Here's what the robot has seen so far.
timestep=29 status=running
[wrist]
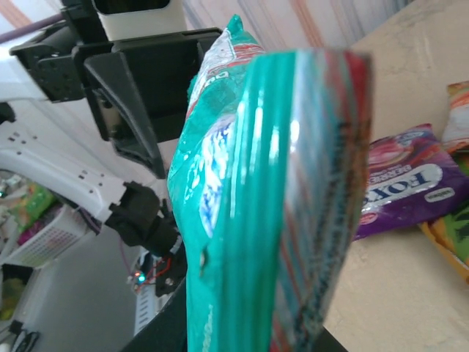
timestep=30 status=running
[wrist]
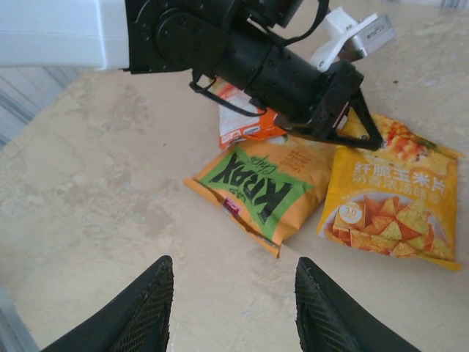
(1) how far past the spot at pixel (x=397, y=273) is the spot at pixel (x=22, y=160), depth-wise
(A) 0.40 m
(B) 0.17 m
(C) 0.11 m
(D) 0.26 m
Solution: D
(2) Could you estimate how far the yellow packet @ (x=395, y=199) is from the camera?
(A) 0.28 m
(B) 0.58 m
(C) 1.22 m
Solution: A
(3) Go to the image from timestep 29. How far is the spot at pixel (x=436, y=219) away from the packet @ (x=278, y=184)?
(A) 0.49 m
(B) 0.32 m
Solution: B
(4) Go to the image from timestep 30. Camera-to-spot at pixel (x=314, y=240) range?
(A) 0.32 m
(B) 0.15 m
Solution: A
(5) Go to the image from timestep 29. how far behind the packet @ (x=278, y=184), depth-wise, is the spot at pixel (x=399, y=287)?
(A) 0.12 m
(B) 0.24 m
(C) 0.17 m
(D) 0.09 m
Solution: B
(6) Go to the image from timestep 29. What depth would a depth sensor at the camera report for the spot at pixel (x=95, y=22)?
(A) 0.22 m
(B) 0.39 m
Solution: A
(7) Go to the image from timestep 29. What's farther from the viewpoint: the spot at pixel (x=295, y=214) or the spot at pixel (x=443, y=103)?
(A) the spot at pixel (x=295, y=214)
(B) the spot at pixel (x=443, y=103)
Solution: B
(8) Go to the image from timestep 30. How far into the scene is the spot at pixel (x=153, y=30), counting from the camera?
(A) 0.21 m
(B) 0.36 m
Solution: A
